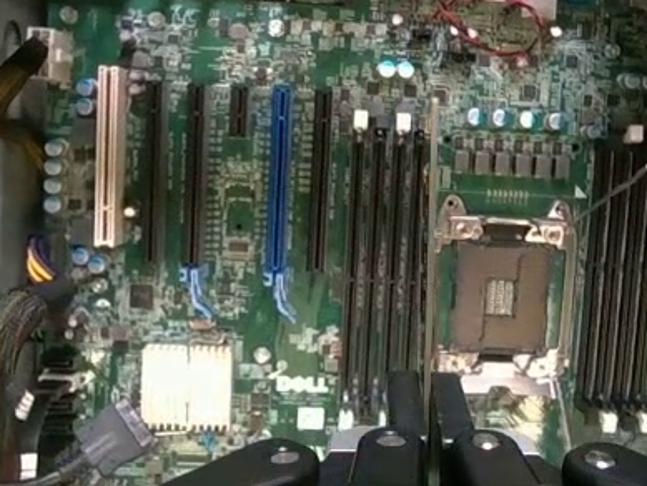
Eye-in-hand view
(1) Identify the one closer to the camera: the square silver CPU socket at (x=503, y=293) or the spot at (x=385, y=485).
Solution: the spot at (x=385, y=485)
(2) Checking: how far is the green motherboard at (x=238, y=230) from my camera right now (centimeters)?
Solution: 33.5 cm
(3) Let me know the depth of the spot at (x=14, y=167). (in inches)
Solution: 12.6 in
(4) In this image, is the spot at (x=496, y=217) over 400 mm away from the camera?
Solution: no
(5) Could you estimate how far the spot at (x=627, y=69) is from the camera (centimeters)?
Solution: 32.0 cm
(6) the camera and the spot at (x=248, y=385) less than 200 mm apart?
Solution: no
